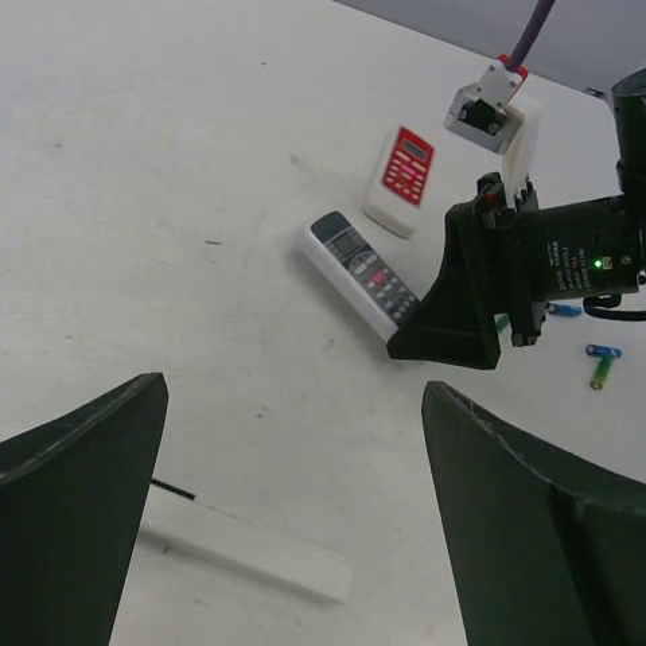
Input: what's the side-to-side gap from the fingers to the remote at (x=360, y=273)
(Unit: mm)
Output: 38 mm to the right.
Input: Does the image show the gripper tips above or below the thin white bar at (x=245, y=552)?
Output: Above.
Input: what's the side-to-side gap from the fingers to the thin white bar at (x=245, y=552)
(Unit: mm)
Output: 28 mm to the left.
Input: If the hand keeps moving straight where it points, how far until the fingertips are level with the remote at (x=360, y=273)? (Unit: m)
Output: 0.189 m.
